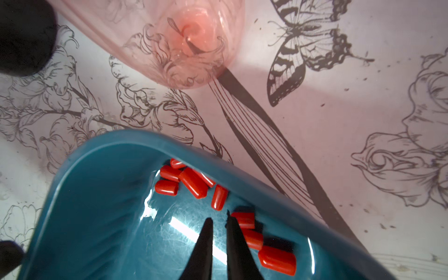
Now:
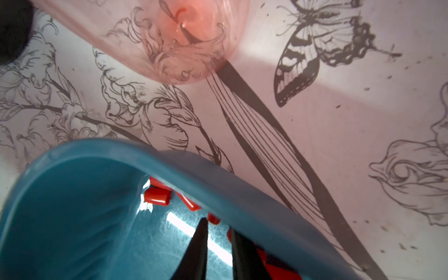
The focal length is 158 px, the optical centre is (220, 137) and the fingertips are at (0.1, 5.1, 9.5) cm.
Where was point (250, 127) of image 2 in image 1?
[247, 125]
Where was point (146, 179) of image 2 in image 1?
[156, 173]
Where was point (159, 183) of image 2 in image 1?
[168, 175]
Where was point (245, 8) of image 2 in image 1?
[240, 23]
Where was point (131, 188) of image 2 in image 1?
[144, 181]
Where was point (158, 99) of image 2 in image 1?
[166, 102]
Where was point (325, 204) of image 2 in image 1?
[314, 190]
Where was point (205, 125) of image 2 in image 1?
[208, 124]
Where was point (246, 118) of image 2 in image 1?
[243, 117]
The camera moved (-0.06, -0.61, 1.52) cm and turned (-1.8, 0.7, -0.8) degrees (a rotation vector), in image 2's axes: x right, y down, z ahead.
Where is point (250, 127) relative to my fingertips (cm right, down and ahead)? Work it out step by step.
Same point in image 1: (247, 125)
Lens distortion: small
Corrected for the turn = (247, 125) rotated by (1.8, -0.7, 0.8) degrees = (245, 120)
Disparity in y = 120 - 127 = -7 px, too small to triangulate
Estimated depth ≈ 10.4 cm
Right of the camera = (x - centre x) * depth / focal length = (250 - 220) * 10.4 / 158 = 2.0 cm
Down from the camera = (y - centre y) * depth / focal length = (127 - 137) * 10.4 / 158 = -0.7 cm
From the fingertips = (right, down, depth) - fingertips = (2.0, -0.7, 10.4) - (0.1, 5.1, 9.5) = (1.9, -5.8, 0.9) cm
Between the fingers? no
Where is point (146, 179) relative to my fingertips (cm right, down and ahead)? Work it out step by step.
Same point in image 1: (156, 173)
Lens distortion: small
Corrected for the turn = (156, 173) rotated by (1.8, -0.7, 0.8) degrees = (154, 167)
Disparity in y = 167 - 179 = -12 px
Pixels from centre = 167 - 137 = 30 px
Depth = (focal length * move down - pixels from centre * move ahead) / disparity = (158 * (-0.61) - 30 * 1.52) / (-12) = (-96.38 - 45.6) / (-12) = -141.98 / (-12) = 11.8 cm
Right of the camera = (x - centre x) * depth / focal length = (146 - 220) * 11.8 / 158 = -5.5 cm
Down from the camera = (y - centre y) * depth / focal length = (179 - 137) * 11.8 / 158 = 3.1 cm
From the fingertips = (right, down, depth) - fingertips = (-5.5, 3.1, 11.8) - (0.1, 5.1, 9.5) = (-5.6, -2.0, 2.3) cm
Between the fingers? no
